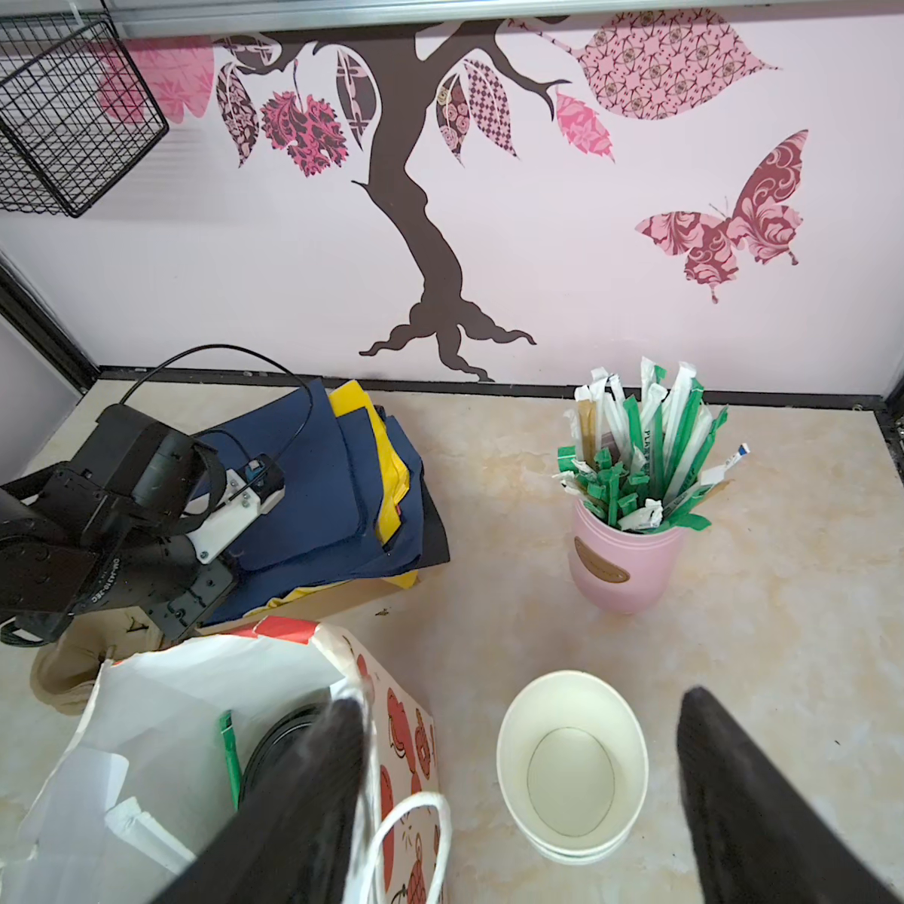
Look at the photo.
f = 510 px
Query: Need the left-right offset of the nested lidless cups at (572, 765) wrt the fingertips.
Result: Right 4.3 centimeters.
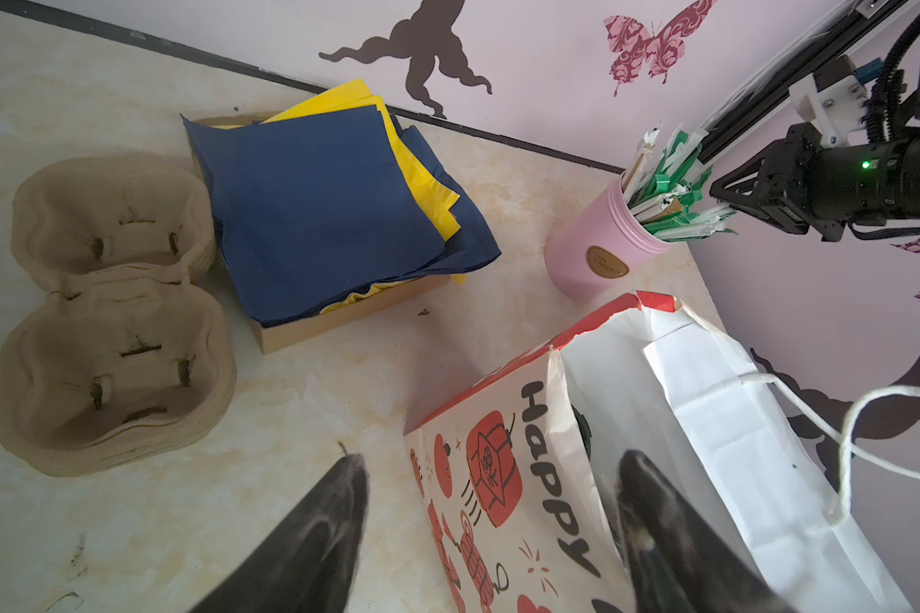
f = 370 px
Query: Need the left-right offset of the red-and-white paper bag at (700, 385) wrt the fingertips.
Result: Right 13.0 centimeters.
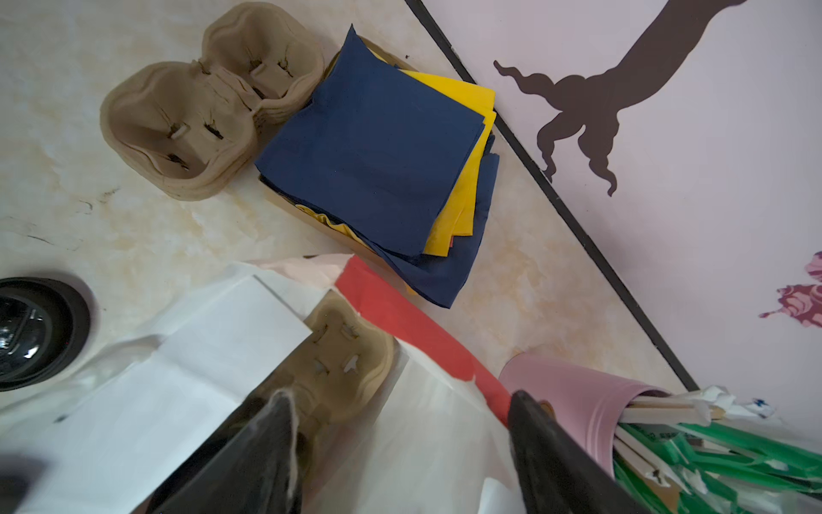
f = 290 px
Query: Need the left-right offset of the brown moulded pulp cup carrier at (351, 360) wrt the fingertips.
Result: Left 5.1 centimeters.
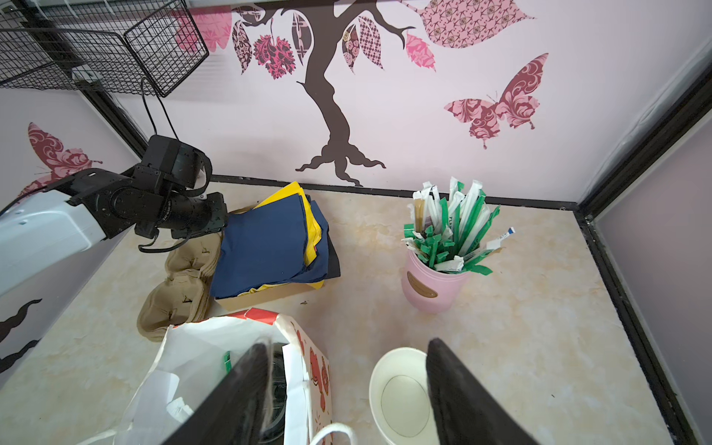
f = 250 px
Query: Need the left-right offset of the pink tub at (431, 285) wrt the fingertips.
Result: Right 13.8 centimeters.
